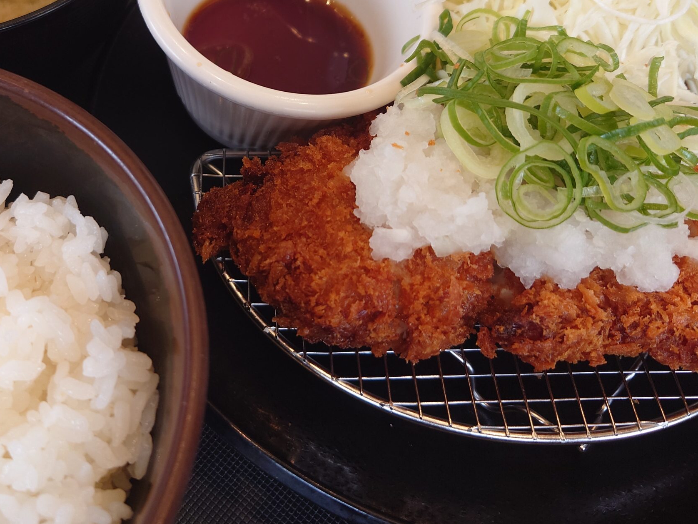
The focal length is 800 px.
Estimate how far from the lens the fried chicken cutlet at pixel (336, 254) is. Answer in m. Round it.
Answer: 0.17m
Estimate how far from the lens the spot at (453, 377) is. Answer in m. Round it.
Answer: 0.18m
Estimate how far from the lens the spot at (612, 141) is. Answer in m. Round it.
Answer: 0.17m
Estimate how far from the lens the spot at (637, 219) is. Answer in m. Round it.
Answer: 0.17m
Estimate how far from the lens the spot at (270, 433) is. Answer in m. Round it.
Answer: 0.17m
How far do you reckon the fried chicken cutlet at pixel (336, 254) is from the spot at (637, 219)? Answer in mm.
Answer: 66mm
